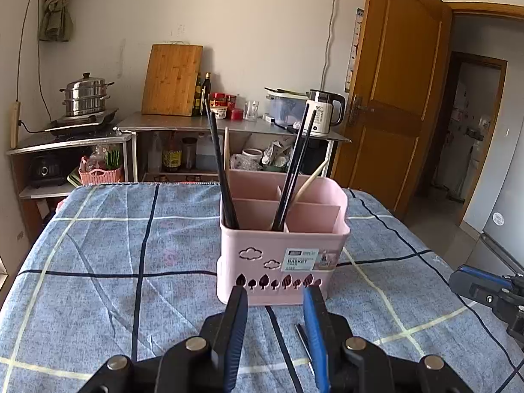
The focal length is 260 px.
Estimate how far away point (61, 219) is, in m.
0.39
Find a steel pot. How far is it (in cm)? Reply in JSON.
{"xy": [85, 95], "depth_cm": 92.6}
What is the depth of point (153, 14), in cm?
104.7
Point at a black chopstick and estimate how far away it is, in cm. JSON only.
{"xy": [229, 208], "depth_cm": 28.5}
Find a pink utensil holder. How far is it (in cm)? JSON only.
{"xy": [273, 264], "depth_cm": 29.6}
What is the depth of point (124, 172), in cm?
110.0
